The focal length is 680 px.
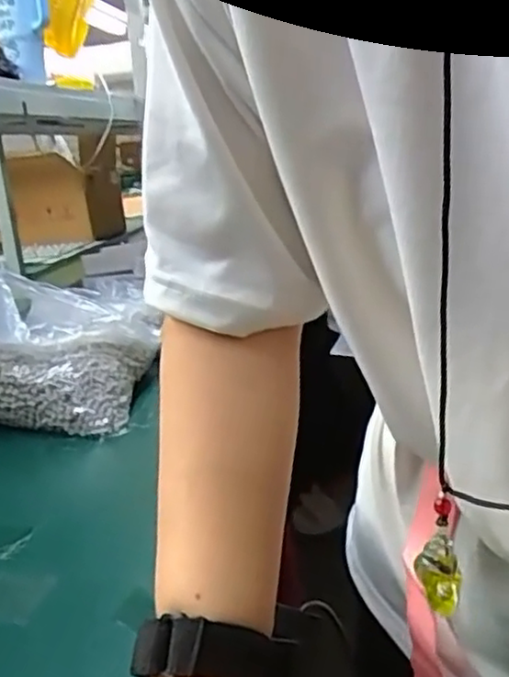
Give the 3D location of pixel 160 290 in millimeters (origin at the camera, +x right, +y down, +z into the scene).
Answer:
(-46, -24, 336)

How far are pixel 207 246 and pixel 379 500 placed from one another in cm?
25.1

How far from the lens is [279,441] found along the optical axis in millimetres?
332

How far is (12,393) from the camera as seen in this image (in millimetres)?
810

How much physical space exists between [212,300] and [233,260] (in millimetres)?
22

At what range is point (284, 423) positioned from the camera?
33.8 cm

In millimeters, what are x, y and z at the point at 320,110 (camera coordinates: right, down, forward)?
(23, -81, 247)

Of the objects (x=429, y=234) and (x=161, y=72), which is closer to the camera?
(x=429, y=234)

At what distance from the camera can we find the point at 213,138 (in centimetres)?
29.7

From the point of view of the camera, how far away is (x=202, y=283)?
0.328 meters

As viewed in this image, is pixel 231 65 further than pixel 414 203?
Yes

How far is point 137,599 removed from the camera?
738 millimetres

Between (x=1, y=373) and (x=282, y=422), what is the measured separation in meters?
0.570

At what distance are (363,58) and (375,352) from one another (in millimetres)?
116

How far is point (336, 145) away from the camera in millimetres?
250

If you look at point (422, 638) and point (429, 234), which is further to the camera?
point (422, 638)

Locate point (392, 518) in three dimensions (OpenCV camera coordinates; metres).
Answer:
(0.097, 0.127, 0.476)

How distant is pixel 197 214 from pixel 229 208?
0.055 feet

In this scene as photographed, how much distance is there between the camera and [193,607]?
0.920 ft

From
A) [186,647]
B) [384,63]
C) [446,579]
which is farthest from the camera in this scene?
[186,647]

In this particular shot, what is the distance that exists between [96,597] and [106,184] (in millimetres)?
2105

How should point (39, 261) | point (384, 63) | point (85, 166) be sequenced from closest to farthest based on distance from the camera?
point (384, 63)
point (39, 261)
point (85, 166)

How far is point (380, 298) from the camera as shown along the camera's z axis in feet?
0.889
